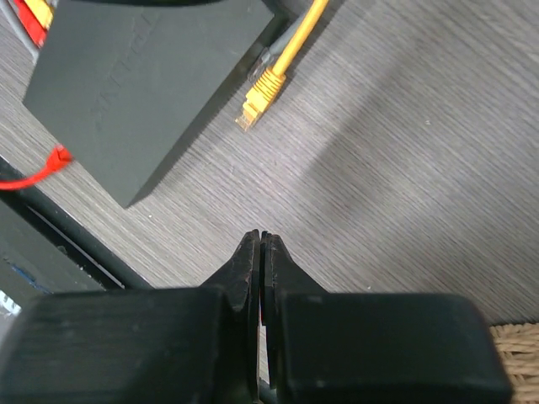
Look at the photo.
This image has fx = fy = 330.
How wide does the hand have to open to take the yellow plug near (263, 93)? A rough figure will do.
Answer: 15 mm
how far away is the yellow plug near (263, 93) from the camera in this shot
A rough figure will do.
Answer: 182 mm
